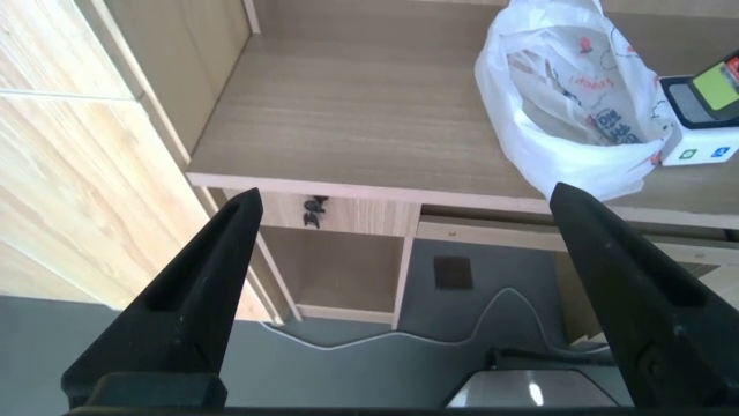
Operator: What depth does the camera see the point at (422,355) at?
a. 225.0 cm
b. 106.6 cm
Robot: b.
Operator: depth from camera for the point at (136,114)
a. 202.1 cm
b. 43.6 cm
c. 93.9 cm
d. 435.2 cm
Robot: b.
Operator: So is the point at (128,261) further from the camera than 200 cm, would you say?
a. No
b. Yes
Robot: a.
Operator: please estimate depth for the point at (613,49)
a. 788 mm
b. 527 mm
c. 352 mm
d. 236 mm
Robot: b.
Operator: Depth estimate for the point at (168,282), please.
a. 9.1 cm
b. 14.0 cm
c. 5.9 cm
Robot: a.
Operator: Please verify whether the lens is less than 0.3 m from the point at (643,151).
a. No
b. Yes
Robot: a.
